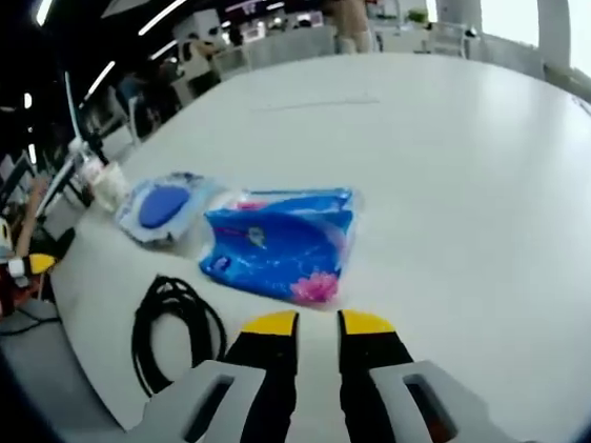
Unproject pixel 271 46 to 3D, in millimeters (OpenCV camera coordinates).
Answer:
(-134, -858, 853)

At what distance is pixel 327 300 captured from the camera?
142 mm

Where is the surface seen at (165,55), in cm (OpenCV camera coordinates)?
(-242.8, -293.0, 267.0)

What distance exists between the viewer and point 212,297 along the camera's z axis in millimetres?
177

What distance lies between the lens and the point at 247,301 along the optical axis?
16.7 centimetres

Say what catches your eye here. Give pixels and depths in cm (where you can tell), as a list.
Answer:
- blue tissue pack (280, 243): 18.4 cm
- black cable (175, 327)

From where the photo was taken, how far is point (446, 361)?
0.097m

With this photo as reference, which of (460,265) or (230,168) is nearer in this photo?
(460,265)

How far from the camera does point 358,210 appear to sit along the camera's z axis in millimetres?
195

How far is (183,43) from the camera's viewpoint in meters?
2.318

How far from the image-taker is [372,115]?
306 millimetres

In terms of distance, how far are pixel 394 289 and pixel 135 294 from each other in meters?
0.266

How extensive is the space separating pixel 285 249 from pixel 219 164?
0.210m

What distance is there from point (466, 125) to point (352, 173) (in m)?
0.212

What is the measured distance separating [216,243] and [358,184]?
15.1 cm

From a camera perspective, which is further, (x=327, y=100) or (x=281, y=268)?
(x=327, y=100)

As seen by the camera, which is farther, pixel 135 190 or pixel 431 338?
pixel 135 190

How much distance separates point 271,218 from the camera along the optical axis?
7.22 inches
